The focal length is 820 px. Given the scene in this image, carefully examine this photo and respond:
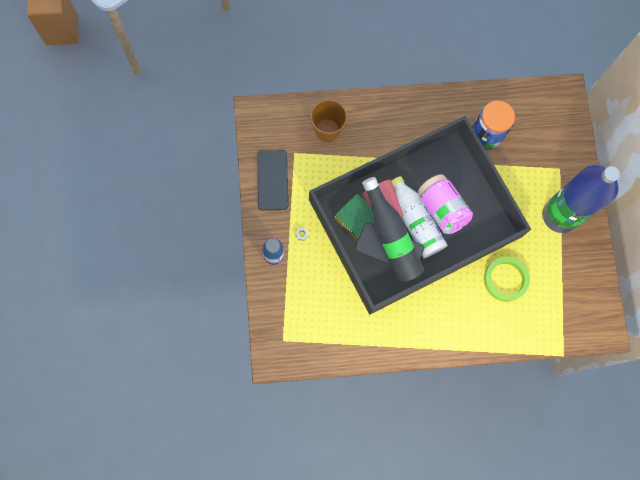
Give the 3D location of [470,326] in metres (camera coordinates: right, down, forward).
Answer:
(0.337, 0.194, 1.827)

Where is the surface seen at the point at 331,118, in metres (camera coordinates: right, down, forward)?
(0.027, -0.286, 1.919)

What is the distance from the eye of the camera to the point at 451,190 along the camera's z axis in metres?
1.765

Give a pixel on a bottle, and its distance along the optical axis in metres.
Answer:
[273, 251], 1.754 metres

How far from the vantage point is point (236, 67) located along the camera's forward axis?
2.760 meters

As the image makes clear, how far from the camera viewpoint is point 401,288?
183.8 cm

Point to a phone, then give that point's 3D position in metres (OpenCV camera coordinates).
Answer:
(272, 180), at (-0.110, -0.137, 1.882)

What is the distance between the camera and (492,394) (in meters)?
2.538

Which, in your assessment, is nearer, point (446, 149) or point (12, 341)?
point (446, 149)

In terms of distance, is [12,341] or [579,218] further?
[12,341]

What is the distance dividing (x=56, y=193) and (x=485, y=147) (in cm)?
144.0

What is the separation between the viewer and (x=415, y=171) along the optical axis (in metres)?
1.903

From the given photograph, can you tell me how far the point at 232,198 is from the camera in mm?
2654

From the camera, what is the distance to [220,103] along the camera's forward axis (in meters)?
2.728

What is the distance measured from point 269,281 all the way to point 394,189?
1.181 feet

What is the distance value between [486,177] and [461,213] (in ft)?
0.654

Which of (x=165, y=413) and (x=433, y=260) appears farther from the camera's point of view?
(x=165, y=413)

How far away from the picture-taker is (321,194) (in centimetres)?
186.0

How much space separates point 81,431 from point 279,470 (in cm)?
61.1
